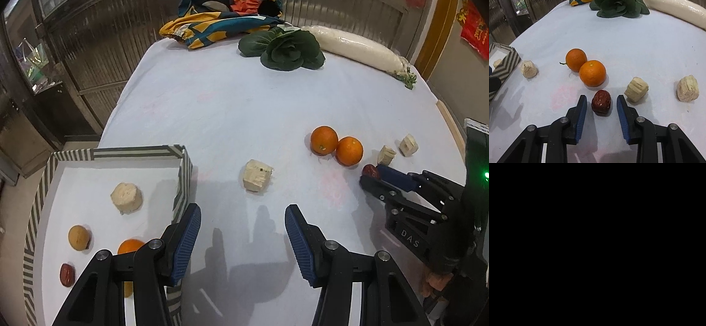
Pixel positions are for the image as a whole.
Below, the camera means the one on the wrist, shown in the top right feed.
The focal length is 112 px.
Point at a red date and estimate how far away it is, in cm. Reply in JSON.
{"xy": [601, 101], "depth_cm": 11.4}
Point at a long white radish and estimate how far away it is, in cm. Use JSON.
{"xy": [680, 9], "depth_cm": 22.7}
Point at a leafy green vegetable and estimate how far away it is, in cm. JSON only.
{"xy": [617, 4], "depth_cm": 27.2}
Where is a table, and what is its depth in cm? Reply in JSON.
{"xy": [653, 50], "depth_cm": 17.6}
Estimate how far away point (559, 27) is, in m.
0.271
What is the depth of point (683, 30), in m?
0.212
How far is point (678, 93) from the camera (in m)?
0.113
